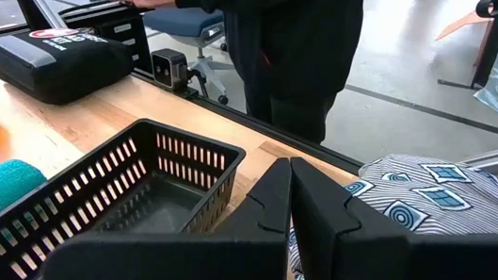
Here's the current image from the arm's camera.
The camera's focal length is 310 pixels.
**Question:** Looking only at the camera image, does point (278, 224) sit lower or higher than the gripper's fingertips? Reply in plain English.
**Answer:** In the camera image, point (278, 224) appears lower than the gripper's fingertips.

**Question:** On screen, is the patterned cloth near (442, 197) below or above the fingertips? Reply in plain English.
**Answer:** The patterned cloth near (442, 197) appears below the fingertips in the photo.

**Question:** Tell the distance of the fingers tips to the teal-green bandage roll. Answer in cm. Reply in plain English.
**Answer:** The gap is 24.0 cm.

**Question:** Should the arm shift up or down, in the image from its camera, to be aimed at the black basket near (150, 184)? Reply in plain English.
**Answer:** In the picture, down.

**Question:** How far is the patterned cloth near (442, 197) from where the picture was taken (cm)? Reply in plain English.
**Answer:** 17.5 cm from the camera.

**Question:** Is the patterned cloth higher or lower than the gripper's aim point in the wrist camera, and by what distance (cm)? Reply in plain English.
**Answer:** Target offset 4.9 cm down.

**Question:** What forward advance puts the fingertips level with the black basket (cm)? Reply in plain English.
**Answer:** The black basket: 14.2 cm.

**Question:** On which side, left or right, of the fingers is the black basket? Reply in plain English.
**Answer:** Should be left.

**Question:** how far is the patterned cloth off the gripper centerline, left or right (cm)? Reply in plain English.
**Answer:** Probably 9.4 cm right.

